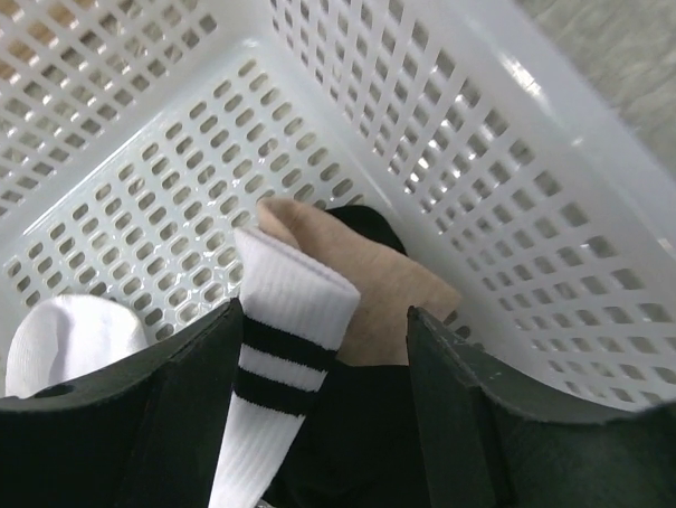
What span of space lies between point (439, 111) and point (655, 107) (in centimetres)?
12.8

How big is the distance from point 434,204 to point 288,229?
0.060m

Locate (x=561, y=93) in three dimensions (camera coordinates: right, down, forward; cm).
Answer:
(5.0, -3.6, 9.7)

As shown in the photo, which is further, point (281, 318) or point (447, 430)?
point (281, 318)

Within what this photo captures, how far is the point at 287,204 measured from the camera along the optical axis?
181 mm

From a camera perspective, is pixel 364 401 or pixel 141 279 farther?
pixel 141 279

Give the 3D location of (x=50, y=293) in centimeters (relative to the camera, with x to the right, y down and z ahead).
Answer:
(-14.7, 2.0, 22.3)

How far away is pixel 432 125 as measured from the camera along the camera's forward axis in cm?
14.4

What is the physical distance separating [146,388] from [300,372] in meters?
0.077

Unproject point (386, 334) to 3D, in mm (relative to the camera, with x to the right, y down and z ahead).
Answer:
(19, 31, 169)

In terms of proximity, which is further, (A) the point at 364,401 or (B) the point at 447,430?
(A) the point at 364,401

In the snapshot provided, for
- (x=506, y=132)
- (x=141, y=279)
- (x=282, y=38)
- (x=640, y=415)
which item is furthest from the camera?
(x=141, y=279)

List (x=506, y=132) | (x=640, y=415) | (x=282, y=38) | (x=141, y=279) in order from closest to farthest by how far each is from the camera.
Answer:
(x=640, y=415)
(x=506, y=132)
(x=282, y=38)
(x=141, y=279)

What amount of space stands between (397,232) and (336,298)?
0.221 ft

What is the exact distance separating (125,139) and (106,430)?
0.188 meters

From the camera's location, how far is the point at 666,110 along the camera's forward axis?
194 mm

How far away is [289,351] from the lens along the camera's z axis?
0.151 metres

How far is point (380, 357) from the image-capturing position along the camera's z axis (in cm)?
17.0

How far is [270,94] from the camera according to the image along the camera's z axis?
21.1 centimetres

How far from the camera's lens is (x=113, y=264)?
0.219 m

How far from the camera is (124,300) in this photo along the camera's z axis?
0.217 m

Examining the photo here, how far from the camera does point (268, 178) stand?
21.0 centimetres

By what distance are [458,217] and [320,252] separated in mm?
56
